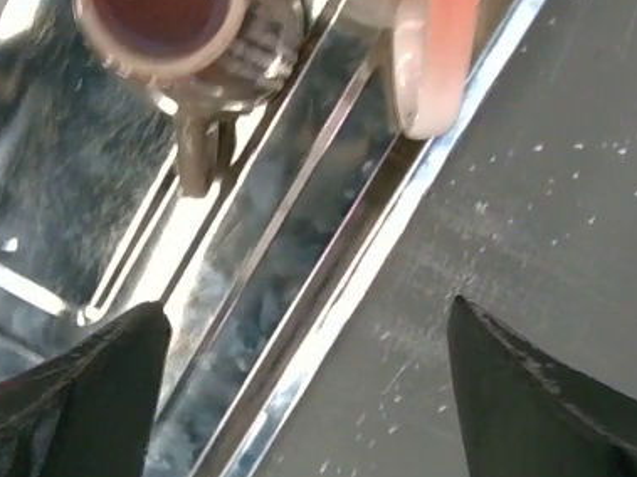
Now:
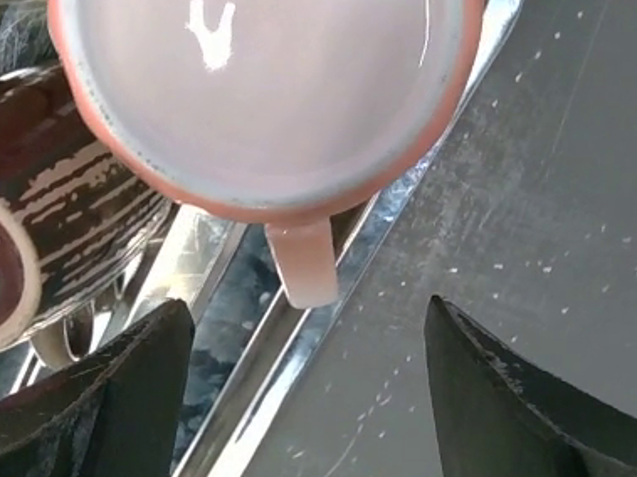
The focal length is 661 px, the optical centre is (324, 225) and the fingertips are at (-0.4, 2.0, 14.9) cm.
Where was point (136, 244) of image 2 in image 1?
[275, 72]
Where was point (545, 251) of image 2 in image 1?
[620, 133]
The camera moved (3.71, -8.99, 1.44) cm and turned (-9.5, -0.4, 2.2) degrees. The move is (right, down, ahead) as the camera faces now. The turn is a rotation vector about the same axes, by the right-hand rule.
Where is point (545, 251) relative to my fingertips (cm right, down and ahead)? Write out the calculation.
Same point in image 1: (620, 133)
Lens distortion: small
Without the rotation = (620, 133) rotated by (9.5, 0.4, -2.2) degrees = (631, 5)
Shift in y = 5 - 251 = -246 px
Pixels from centre = 5 - 225 = -220 px
Depth = (focal length * move down - pixels from centre * move ahead) / shift = (661 * (-8.99) - (-220) * 1.44) / (-246) = (-5942.39 - (-316.8)) / (-246) = -5625.59 / (-246) = 22.9 cm
Right of the camera = (x - centre x) * depth / focal length = (545 - 324) * 22.9 / 661 = 7.7 cm
Down from the camera = (y - centre y) * depth / focal length = (251 - 225) * 22.9 / 661 = 0.9 cm
From the fingertips = (right, down, depth) - fingertips = (7.7, 0.9, 22.9) - (-0.4, 2.0, 14.9) = (8.1, -1.1, 8.0) cm
If I closed now, would that point be between the fingertips? no
